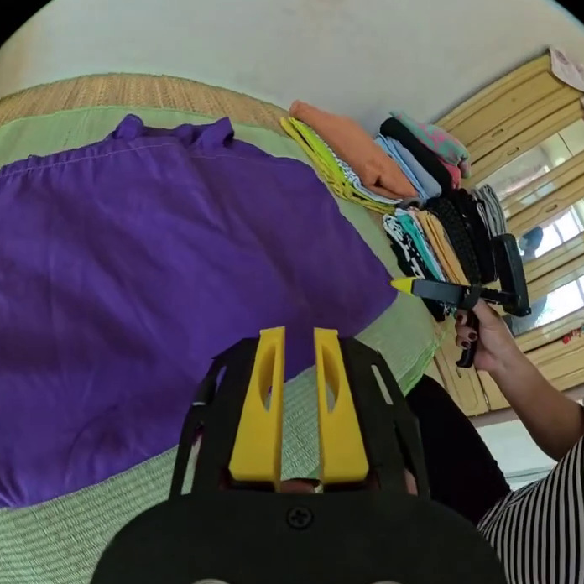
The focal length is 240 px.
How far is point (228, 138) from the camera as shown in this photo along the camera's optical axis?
15.44 inches

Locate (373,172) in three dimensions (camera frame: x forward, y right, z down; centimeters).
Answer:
(56.5, 20.7, -31.9)

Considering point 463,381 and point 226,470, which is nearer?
point 226,470

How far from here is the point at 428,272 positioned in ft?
2.086

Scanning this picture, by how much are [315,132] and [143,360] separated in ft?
2.536

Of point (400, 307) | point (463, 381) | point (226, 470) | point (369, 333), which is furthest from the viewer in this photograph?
point (463, 381)

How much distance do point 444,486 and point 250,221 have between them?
46.9 centimetres

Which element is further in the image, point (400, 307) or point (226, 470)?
point (400, 307)

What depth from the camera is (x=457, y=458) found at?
25.7cm

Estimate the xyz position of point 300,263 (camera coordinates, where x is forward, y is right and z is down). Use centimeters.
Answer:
(34.1, 1.2, -4.2)

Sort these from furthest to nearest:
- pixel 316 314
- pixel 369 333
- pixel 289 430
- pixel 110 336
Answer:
pixel 369 333
pixel 316 314
pixel 289 430
pixel 110 336

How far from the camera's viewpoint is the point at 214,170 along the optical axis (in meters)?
0.334

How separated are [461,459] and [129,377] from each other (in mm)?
465

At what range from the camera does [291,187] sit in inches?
17.21

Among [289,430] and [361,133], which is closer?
[289,430]

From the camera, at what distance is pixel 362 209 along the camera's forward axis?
2.225 feet

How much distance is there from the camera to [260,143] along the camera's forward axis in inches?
20.57

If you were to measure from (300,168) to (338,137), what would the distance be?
258mm

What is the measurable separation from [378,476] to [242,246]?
9.64 inches

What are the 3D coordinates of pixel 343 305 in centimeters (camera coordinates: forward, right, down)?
(35.1, 7.8, 1.9)

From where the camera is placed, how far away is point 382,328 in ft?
1.355

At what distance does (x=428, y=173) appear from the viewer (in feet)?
2.857

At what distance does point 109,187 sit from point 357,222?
54.2 centimetres
